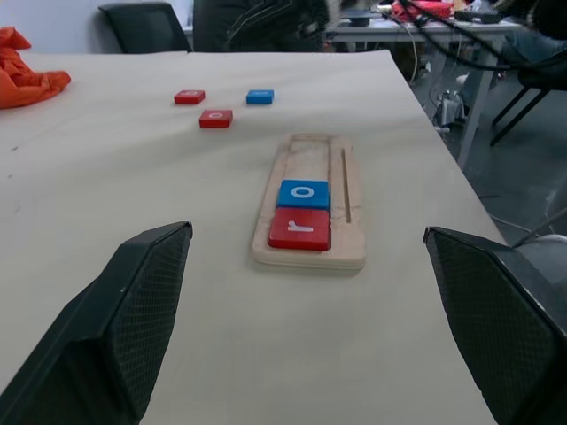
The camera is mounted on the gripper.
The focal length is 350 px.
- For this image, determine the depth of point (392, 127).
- Approximately 0.343 m.
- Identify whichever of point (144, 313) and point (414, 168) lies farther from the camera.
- Point (414, 168).
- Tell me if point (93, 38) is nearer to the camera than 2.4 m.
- Yep.
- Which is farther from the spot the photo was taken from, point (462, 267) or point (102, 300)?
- Point (462, 267).
